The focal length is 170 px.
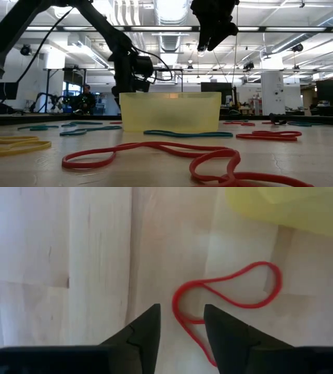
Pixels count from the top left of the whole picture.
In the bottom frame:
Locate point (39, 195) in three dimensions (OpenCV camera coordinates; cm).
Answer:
(-7.5, -5.1, 9.8)

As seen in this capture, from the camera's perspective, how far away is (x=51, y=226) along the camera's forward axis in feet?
0.334

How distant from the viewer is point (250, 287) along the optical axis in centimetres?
11.6

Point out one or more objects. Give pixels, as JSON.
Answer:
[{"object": "red rubber band", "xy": [280, 283]}]

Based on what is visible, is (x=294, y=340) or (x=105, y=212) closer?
(x=105, y=212)

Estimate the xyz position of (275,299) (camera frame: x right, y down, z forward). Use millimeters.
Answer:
(77, 12, 119)

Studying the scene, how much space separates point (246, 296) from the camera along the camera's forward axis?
117mm

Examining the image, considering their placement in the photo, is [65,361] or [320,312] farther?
[320,312]

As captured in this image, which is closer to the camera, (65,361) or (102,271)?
(65,361)

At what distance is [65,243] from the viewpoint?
10.4cm

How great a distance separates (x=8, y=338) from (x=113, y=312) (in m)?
0.074

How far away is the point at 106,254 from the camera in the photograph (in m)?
0.107

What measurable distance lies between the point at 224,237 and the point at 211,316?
5.2 centimetres

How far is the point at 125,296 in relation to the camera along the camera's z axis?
0.371 ft

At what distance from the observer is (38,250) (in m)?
0.104

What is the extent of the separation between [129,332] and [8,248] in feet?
0.325

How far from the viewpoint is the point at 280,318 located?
12.2 cm

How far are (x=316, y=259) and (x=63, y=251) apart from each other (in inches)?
6.60
